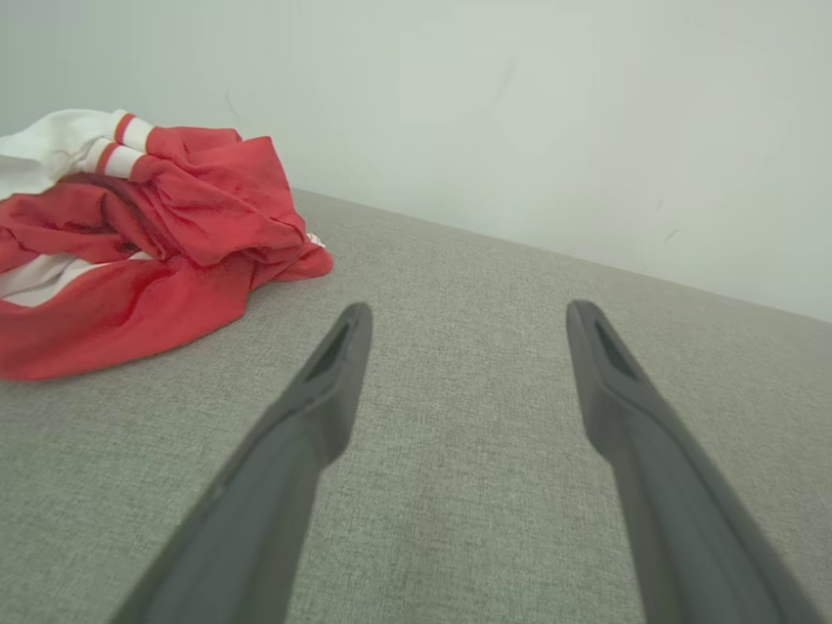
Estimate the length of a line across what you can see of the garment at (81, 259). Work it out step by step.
True size ≈ 11.6 cm
Edges: (23, 130), (127, 361)
Size in the image = √((127 - 23)² + (361 - 130)²) = 253 px
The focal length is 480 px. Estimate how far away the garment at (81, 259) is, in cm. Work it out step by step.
Depth = focal length × true size / size in the image = 480 × 11.6 / 253 = 22.0 cm
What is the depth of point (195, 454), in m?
0.21
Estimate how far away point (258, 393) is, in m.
0.25
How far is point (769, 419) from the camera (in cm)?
32.2
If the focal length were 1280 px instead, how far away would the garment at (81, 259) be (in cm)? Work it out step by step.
Depth = focal length × true size / size in the image = 1280 × 11.6 / 253 = 58.7 cm
